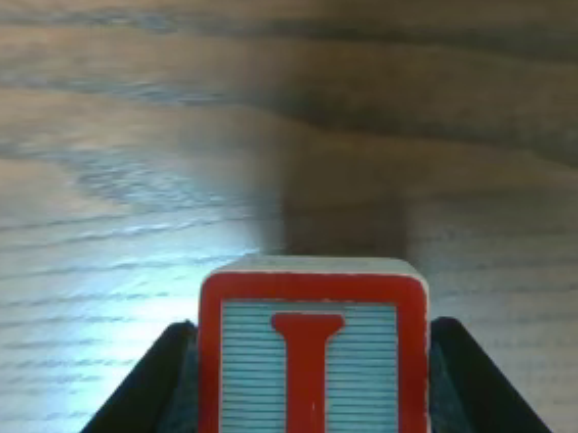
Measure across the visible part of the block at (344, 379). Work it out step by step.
Real size: about 2.8 cm
Opposite edges: (201, 379), (425, 379)
Size in the image = 425 - 201 = 224 px
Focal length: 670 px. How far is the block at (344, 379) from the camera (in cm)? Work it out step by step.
Distance from the camera = focal length * real size / size in the image = 670 * 2.8 / 224 = 8.4 cm
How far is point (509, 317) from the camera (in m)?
0.130
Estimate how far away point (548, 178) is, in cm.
12.7
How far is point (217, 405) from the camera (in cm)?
8.2
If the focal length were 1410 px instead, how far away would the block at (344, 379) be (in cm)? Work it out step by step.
Distance from the camera = focal length * real size / size in the image = 1410 * 2.8 / 224 = 17.6 cm
